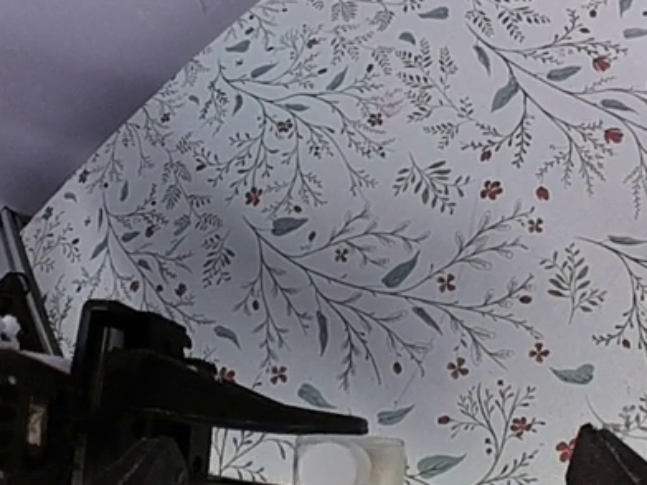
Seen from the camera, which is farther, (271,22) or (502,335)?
(271,22)

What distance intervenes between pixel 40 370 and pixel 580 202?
1.179 ft

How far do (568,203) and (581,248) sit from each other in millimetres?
37

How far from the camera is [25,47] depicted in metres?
0.558

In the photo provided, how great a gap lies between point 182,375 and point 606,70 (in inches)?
15.89

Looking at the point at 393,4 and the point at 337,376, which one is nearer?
the point at 337,376

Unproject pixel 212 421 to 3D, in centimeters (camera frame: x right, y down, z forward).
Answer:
(-3.7, 5.9, 17.7)

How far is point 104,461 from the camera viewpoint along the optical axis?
17.1cm

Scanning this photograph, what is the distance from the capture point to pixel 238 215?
0.494 meters

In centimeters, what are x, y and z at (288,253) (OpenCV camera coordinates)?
(-2.9, 0.9, 45.5)

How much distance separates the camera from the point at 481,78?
45.4 centimetres

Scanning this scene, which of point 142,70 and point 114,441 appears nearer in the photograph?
point 114,441

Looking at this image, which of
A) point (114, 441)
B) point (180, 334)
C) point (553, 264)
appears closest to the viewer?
point (114, 441)

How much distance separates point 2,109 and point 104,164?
0.150m

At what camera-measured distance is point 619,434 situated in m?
0.300

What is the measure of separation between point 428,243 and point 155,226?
26.8 centimetres

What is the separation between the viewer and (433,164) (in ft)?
1.433

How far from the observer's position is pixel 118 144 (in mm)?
615

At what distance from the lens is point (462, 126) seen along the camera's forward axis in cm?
44.0

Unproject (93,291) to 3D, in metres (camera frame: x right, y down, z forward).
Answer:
(-0.228, 0.052, 0.528)

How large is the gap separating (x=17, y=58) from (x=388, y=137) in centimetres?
43.7

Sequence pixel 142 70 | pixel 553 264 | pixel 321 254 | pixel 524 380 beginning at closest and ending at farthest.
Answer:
pixel 524 380 → pixel 553 264 → pixel 321 254 → pixel 142 70

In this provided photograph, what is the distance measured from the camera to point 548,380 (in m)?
0.334
